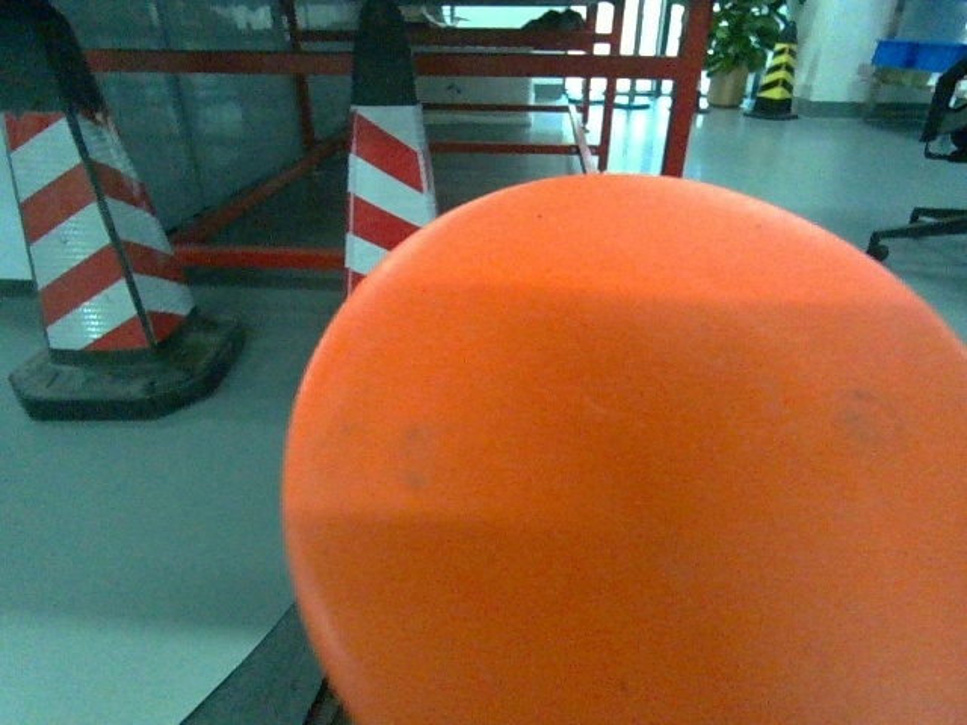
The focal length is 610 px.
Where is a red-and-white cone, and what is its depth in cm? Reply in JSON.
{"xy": [390, 203], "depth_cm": 102.7}
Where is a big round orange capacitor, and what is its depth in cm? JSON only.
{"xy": [626, 459], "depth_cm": 6.4}
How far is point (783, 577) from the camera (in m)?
0.061
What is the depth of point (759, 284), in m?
0.072
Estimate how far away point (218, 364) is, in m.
1.198
